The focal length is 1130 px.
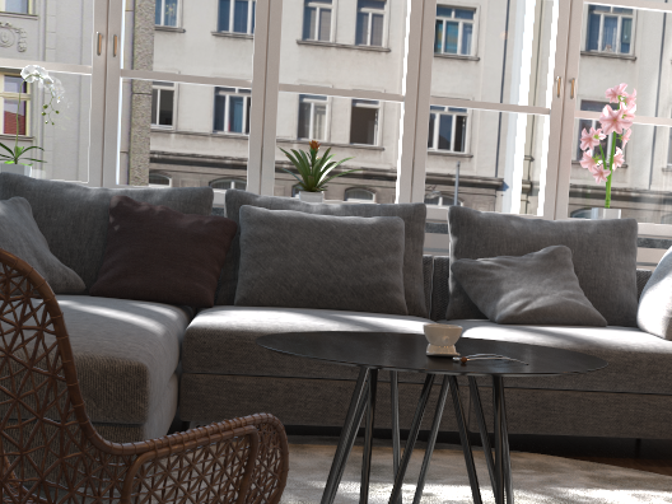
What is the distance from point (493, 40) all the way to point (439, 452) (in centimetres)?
5564

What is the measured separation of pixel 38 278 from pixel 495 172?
57018 millimetres

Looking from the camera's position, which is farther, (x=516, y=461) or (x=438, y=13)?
(x=438, y=13)

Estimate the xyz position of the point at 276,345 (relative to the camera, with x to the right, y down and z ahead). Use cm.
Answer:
(-13, 21, 259)

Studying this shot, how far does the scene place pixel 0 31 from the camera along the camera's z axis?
2416 inches

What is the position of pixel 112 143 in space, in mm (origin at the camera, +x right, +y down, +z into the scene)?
(-974, -470, 5150)

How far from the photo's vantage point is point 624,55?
53610mm

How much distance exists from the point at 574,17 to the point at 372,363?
11.1ft

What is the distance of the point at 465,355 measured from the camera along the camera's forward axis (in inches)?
102

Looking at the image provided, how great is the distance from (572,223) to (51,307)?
3.60 m

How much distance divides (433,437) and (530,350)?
0.35 meters

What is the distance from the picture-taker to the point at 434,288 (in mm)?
4703

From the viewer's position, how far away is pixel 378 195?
194 ft

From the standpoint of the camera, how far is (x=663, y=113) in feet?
174

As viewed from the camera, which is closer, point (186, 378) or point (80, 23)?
point (186, 378)

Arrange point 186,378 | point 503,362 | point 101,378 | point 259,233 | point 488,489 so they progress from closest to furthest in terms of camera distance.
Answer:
1. point 503,362
2. point 101,378
3. point 488,489
4. point 186,378
5. point 259,233

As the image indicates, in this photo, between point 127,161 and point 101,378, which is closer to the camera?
point 101,378

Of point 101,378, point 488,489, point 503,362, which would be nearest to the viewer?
point 503,362

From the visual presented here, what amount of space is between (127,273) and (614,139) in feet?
7.48

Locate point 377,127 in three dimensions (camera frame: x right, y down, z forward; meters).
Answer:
(2.19, -6.39, 59.27)

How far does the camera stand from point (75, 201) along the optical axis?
177 inches

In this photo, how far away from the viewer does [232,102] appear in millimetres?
60900

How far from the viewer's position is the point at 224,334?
3.68 m
